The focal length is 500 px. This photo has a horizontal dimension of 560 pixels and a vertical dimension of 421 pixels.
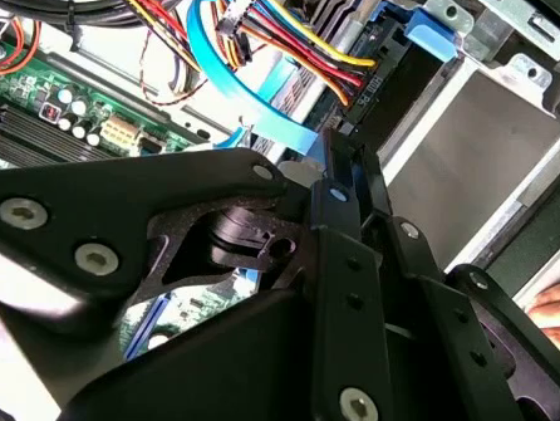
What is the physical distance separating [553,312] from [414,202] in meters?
0.196

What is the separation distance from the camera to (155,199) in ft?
0.289

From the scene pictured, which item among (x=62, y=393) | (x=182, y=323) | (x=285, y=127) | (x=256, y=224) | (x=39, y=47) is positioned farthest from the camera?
(x=182, y=323)

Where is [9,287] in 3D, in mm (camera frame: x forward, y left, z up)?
(68, 36, -10)

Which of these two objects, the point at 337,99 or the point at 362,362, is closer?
the point at 362,362

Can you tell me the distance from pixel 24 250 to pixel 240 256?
0.052 metres

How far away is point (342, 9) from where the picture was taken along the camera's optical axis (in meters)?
0.205

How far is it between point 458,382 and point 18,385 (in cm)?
6.4

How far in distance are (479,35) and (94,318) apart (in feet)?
0.486

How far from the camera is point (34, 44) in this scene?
10.91 inches

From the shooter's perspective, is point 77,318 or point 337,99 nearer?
point 77,318

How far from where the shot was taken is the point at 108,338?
2.91 inches

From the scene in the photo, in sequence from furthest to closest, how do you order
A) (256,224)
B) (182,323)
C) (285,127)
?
(182,323)
(285,127)
(256,224)

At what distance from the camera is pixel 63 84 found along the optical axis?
302 millimetres

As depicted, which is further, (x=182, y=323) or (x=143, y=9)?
(x=182, y=323)

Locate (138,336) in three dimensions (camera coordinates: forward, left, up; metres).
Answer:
(0.389, 0.108, -0.096)

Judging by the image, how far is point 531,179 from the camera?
0.170 meters

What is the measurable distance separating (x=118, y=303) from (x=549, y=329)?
412 mm

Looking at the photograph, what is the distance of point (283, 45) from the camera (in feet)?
0.514

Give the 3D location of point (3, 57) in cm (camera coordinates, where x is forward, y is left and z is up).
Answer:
(29.2, 16.0, 8.9)

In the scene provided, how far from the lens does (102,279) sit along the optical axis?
6.9 centimetres

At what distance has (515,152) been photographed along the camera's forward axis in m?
0.210
